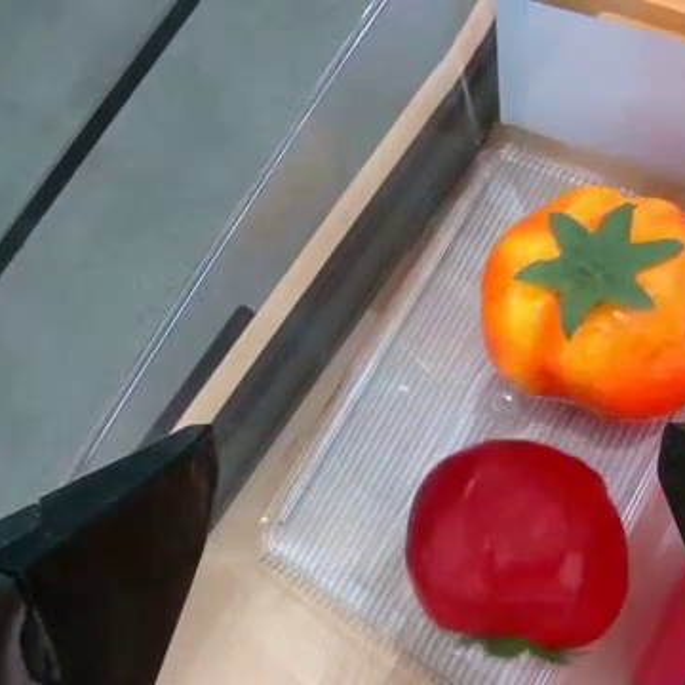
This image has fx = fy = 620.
Input: Depth to the red tomato located at column 516, row 545, please.
Output: Approx. 16.9 cm.
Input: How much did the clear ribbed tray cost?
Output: Can't tell from the photo.
Input: tool tip to the orange fruit located at column 604, row 303, in tool frame
Output: 5.5 cm right / 0.6 cm up / 7.9 cm forward.
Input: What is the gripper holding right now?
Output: Nothing, it looks empty.
Input: How far left/right must the TCP travel to sit in line with the red tomato located at column 516, row 545?
Output: 2.6 cm right.
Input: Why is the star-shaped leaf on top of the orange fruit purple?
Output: The star-shaped leaf isn't purple; it is green.
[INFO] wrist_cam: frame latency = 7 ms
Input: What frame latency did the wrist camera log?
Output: The logged frame latency was 7 ms.
